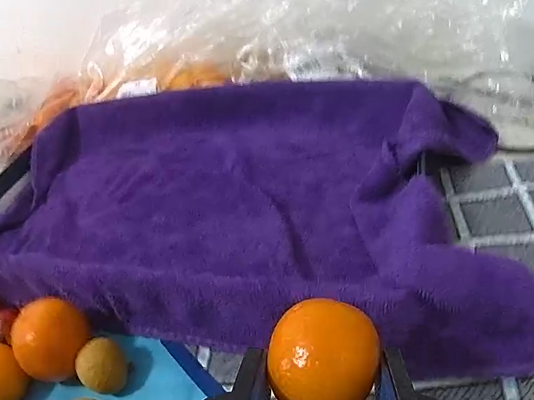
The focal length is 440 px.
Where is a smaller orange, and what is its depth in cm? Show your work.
Pixel: (322, 357)
Edges: (268, 346), (377, 373)
Size in pixels = sqrt((377 - 268)**2 + (373 - 346)**2) = 112 px
True size ~ 2.8 cm
Depth = focal length * true size / size in pixels = 440 * 2.8 / 112 = 11.0 cm
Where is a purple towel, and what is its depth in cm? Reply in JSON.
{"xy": [230, 209], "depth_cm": 25.1}
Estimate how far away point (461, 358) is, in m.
0.157
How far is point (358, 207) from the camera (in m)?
0.230
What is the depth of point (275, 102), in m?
0.314
